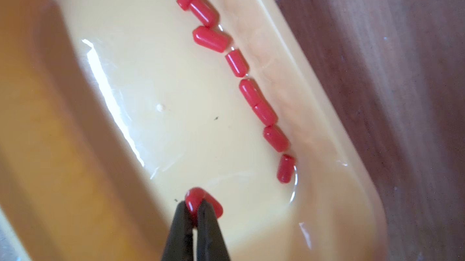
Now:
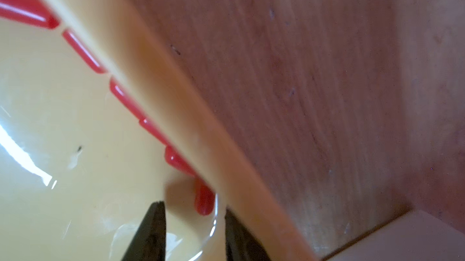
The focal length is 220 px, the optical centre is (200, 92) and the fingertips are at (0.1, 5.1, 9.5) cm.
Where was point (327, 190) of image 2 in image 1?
[393, 206]
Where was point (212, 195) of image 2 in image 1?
[291, 168]
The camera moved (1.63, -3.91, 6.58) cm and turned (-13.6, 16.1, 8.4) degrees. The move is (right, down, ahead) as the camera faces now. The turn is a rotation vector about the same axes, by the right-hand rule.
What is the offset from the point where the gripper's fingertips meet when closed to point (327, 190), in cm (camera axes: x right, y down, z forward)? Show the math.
Match in image 1: (393, 206)
Lens distortion: small
Without the rotation = (393, 206) rotated by (13.6, -16.1, -8.4) degrees = (302, 115)
Parallax in y = 115 − 190 = -75 px
Pixels from centre = 115 − 92 = 23 px
Depth = (focal length × move down − pixels from centre × move ahead) ÷ parallax = (220 × (-3.91) − 23 × 6.58) ÷ (-75) = (-860.2 − 151.34) ÷ (-75) = -1011.54 ÷ (-75) = 13.5 cm
Right of the camera ≈ 7.8 cm
Down from the camera ≈ 5.6 cm
Offset = (right, down, depth) − fingertips = (7.8, 5.6, 13.5) − (0.1, 5.1, 9.5) = (7.7, 0.5, 4.0) cm
Between the fingers? no
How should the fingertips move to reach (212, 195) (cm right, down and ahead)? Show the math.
Match in image 1: (291, 168)
Lens distortion: small
Without the rotation = (291, 168) rotated by (13.6, -16.1, -8.4) degrees = (227, 101)
Parallax in y = 101 − 195 = -94 px
Pixels from centre = 101 − 92 = 9 px
Depth = (focal length × move down − pixels from centre × move ahead) ÷ parallax = (220 × (-3.91) − 9 × 6.58) ÷ (-94) = (-860.2 − 59.22) ÷ (-94) = -919.42 ÷ (-94) = 9.8 cm
Right of the camera ≈ 0.5 cm
Down from the camera ≈ 4.3 cm
Offset = (right, down, depth) − fingertips = (0.5, 4.3, 9.8) − (0.1, 5.1, 9.5) = (0.4, -0.8, 0.3) cm
Between the fingers? maybe
